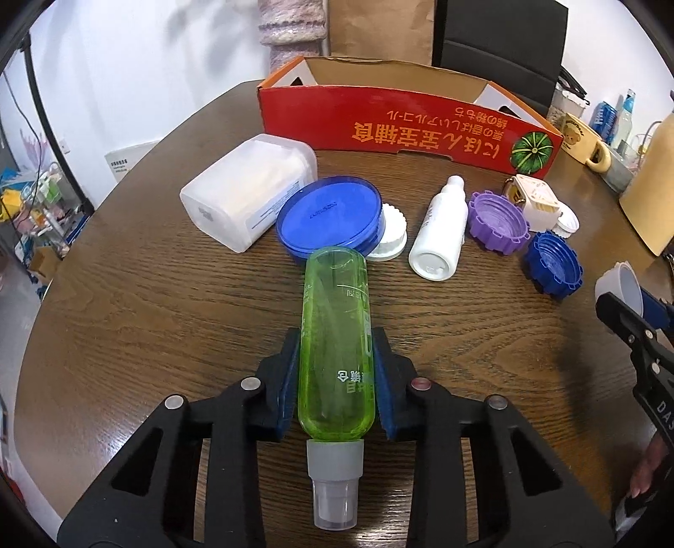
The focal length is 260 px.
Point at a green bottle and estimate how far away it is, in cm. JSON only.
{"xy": [335, 337], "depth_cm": 9.6}
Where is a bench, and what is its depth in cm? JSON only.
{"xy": [168, 329], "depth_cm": 13.0}
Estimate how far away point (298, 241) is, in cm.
14.3
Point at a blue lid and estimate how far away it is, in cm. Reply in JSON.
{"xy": [329, 215], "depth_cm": 14.7}
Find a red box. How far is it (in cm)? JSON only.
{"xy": [404, 127], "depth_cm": 20.7}
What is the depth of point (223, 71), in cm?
46.9
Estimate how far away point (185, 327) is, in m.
0.131
